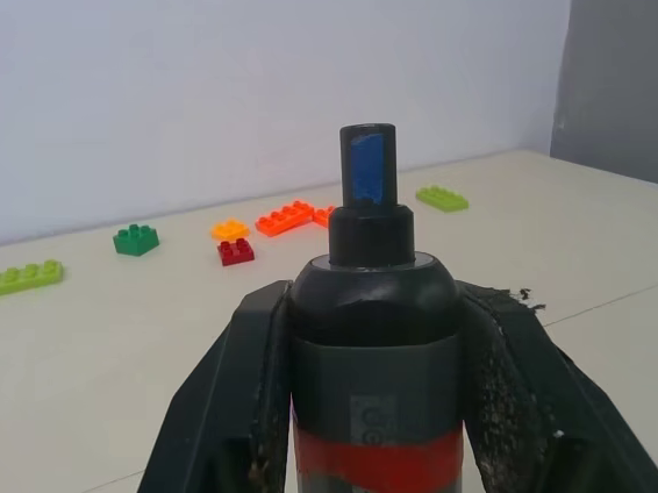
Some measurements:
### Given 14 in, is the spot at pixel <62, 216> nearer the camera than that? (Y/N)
N

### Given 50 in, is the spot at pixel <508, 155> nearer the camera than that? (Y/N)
Y

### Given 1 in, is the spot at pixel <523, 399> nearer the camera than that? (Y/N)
N

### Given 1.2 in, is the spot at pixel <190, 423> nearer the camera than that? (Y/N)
N

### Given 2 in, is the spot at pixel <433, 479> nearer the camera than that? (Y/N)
N

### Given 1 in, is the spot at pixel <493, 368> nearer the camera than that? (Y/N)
N

